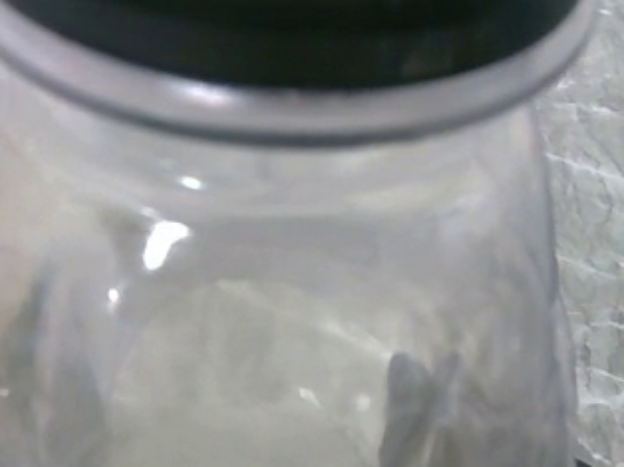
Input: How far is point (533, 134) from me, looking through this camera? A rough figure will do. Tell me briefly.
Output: That's 388 mm.
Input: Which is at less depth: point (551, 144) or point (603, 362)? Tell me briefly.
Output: Point (603, 362) sits closer.
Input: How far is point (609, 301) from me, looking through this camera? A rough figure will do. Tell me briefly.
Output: It's 347 mm away.
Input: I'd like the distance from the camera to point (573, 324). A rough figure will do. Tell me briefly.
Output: Maybe 344 mm.
